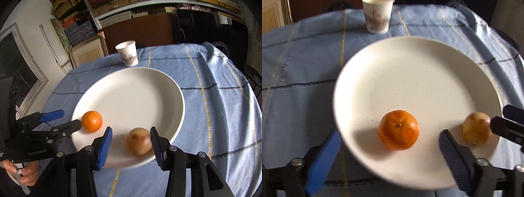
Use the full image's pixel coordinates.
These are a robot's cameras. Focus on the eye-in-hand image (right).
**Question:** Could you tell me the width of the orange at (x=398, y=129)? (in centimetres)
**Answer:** 4.7

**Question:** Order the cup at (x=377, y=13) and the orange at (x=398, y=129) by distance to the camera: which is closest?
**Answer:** orange

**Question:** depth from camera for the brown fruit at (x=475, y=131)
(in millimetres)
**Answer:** 167

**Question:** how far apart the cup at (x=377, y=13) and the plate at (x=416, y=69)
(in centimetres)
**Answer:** 15.0

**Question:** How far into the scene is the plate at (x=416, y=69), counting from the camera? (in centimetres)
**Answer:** 26.4

